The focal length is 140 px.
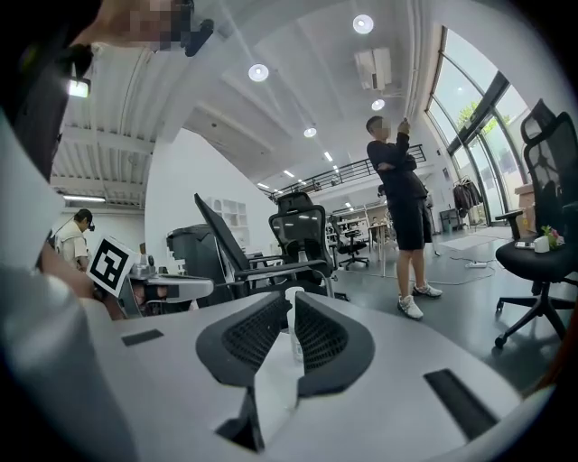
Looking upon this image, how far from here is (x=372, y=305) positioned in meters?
1.055

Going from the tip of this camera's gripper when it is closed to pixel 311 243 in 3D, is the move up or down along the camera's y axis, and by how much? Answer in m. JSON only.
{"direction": "down", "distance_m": 0.090}

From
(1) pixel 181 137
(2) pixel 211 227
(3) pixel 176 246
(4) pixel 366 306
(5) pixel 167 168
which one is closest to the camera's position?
(2) pixel 211 227

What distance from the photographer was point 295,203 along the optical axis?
1.129 meters

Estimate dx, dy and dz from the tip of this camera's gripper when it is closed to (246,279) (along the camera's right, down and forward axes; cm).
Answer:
(-14.1, 12.3, 32.5)

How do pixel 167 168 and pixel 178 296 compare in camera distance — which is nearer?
pixel 178 296

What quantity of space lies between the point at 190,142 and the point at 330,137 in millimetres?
5658

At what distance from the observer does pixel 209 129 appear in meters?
4.456

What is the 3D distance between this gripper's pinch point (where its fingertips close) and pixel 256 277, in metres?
0.366

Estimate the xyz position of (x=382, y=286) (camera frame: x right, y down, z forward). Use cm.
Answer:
(109.1, 70.5, 136.1)

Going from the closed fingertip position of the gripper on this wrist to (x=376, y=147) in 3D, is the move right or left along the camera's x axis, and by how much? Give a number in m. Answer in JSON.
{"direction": "right", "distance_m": 0.708}

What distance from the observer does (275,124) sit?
5.417 meters

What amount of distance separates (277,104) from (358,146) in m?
3.952

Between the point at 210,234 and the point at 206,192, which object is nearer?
the point at 210,234

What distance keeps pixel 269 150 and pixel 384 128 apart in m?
6.550

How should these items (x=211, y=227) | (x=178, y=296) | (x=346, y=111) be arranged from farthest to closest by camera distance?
(x=346, y=111), (x=211, y=227), (x=178, y=296)

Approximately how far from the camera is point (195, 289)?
16.1 cm

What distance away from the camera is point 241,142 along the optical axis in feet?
19.867

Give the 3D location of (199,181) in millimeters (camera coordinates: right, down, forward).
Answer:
(-1910, -950, 2484)

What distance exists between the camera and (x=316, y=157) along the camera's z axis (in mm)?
6107

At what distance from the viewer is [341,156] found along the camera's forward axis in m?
5.776

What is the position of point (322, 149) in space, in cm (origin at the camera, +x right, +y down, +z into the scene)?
(156.2, -372.0, 593.0)

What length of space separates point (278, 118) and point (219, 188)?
4.660 meters

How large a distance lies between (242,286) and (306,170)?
7.022 m

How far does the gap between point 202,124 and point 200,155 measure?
305.9cm

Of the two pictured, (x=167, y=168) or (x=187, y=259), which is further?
(x=167, y=168)

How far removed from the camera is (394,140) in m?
4.520
